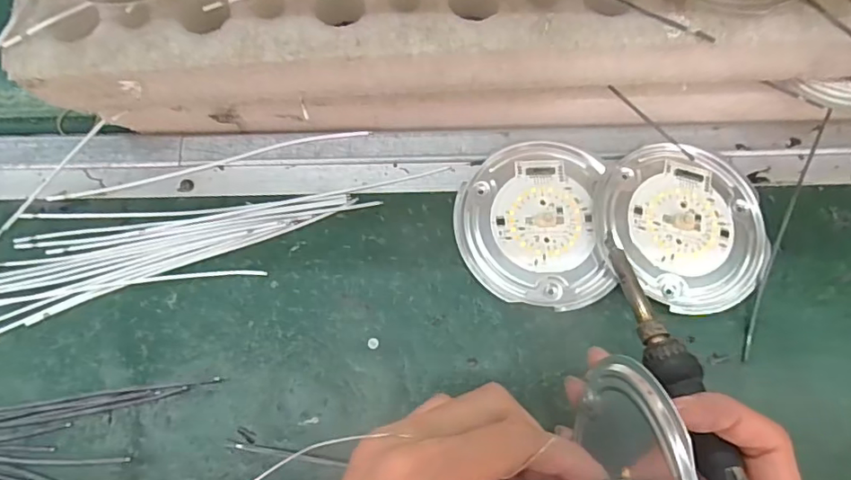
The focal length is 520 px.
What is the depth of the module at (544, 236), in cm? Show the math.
Edges: (535, 141), (535, 306)
True size ≈ 10.0 cm
Size in the image = 306 - 141 = 165 px
Distance from the camera = focal length · true size / size in the image = 520 · 10.0 / 165 = 31.5 cm
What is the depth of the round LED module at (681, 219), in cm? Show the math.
Edges: (595, 232), (766, 232)
True size ≈ 10.4 cm
Size in the image = 766 - 595 = 171 px
Distance from the camera = focal length · true size / size in the image = 520 · 10.4 / 171 = 31.6 cm
